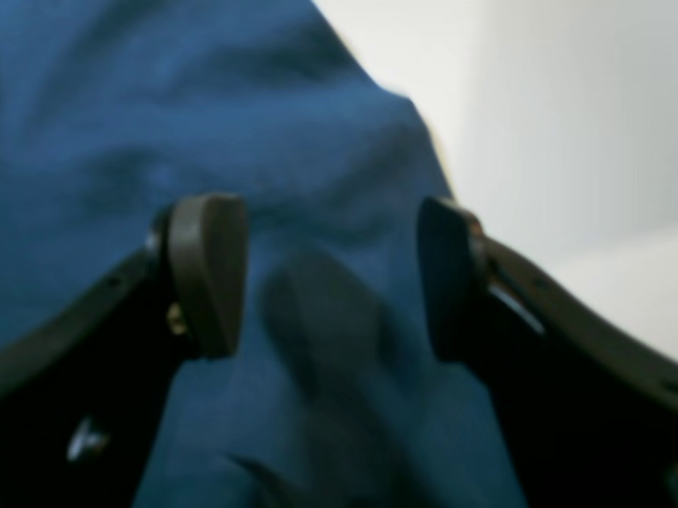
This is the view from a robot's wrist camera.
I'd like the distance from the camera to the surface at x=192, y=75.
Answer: 16.0 cm or so.
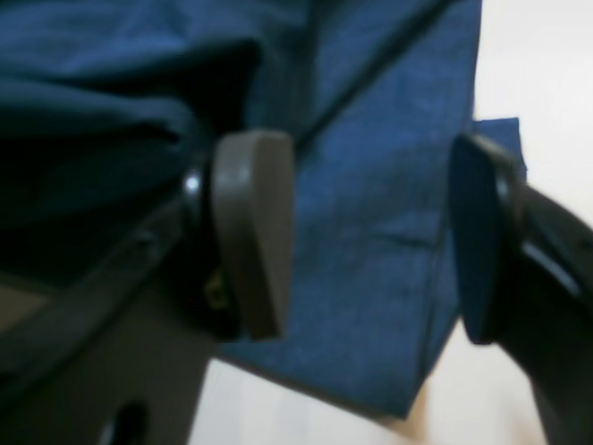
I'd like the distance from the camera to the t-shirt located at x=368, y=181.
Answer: 21.0 cm or so.
